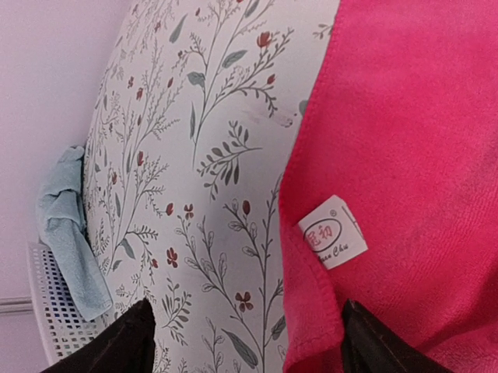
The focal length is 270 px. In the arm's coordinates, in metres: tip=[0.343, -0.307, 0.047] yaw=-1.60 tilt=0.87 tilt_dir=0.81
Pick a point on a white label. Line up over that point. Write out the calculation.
White label: at (332, 231)
Where the gripper would land: (288, 297)
Gap right in the picture ~ 0.016 m
Gap up in the picture ~ 0.031 m
Picture right, in the arm's axes = (cos(yaw), sin(yaw)) = (cos(-1.60), sin(-1.60)) = (-0.029, -1.000)
Picture up, in the arm's axes = (-sin(yaw), cos(yaw)) = (1.000, -0.029)
Move = gap right * picture right + gap up * picture up = 0.016 * (-0.029, -1.000) + 0.031 * (1.000, -0.029) = (0.031, -0.017) m
New position = tip + move = (0.343, -0.307) + (0.031, -0.017) = (0.374, -0.324) m
Length of the move = sqrt(0.031**2 + (-0.017)**2) = 0.035 m
Already lined up (within 0.02 m)? 0.035 >= 0.02, so no
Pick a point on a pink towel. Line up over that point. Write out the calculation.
Pink towel: at (405, 116)
Where the gripper would land: (288, 297)
Gap right in the picture ~ 0.053 m
Gap up in the picture ~ 0.079 m
Picture right, in the arm's axes = (cos(yaw), sin(yaw)) = (cos(-1.60), sin(-1.60)) = (-0.029, -1.000)
Picture up, in the arm's axes = (-sin(yaw), cos(yaw)) = (1.000, -0.029)
Move = gap right * picture right + gap up * picture up = 0.053 * (-0.029, -1.000) + 0.079 * (1.000, -0.029) = (0.077, -0.055) m
New position = tip + move = (0.343, -0.307) + (0.077, -0.055) = (0.420, -0.362) m
Length of the move = sqrt(0.077**2 + (-0.055)**2) = 0.095 m
Already lined up (within 0.02 m)? 0.095 >= 0.02, so no
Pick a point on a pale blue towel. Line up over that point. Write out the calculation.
Pale blue towel: at (65, 225)
Where the gripper would land: (288, 297)
Gap right in the picture ~ -0.358 m
Gap up in the picture ~ 0.011 m
Picture right, in the arm's axes = (cos(yaw), sin(yaw)) = (cos(-1.60), sin(-1.60)) = (-0.029, -1.000)
Picture up, in the arm's axes = (-sin(yaw), cos(yaw)) = (1.000, -0.029)
Move = gap right * picture right + gap up * picture up = -0.358 * (-0.029, -1.000) + 0.011 * (1.000, -0.029) = (0.021, 0.358) m
New position = tip + move = (0.343, -0.307) + (0.021, 0.358) = (0.364, 0.051) m
Length of the move = sqrt(0.021**2 + 0.358**2) = 0.359 m
Already lined up (within 0.02 m)? 0.359 >= 0.02, so no
